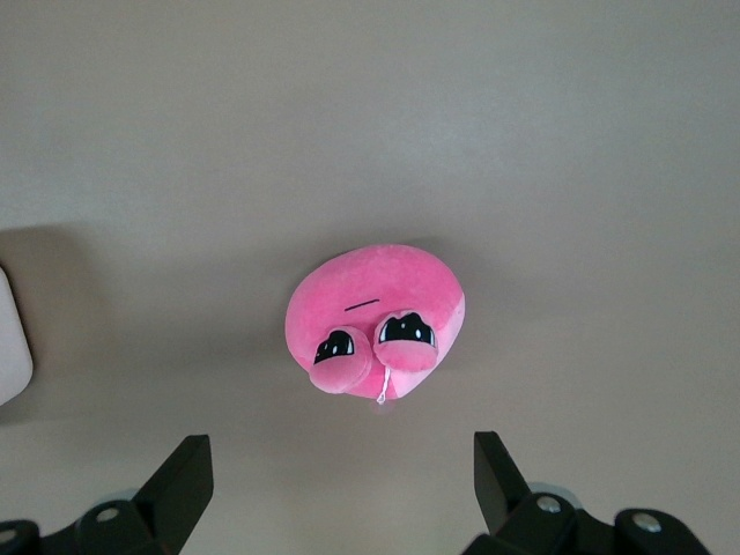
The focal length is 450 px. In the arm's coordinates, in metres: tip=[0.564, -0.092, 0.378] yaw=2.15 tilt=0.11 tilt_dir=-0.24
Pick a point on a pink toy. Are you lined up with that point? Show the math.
Pink toy: at (374, 320)
Spot straight below the gripper: (380, 289)
Error right in the picture: about -0.005 m
Error up in the picture: about -0.024 m
Picture right, in the arm's axes = (cos(yaw), sin(yaw)) = (cos(2.15), sin(2.15)) = (-0.547, 0.837)
Picture up, in the arm's axes = (-sin(yaw), cos(yaw)) = (-0.837, -0.547)
Move = error right * picture right + error up * picture up = -0.005 * (-0.547, 0.837) + (-0.024) * (-0.837, -0.547) = (0.023, 0.009) m
Target = tip + move = (0.564, -0.092) + (0.023, 0.009) = (0.587, -0.083) m
Length of the move = sqrt(0.023^2 + 0.009^2) = 0.025 m
Lined up (within 0.02 m)? 0.025 >= 0.02, so no
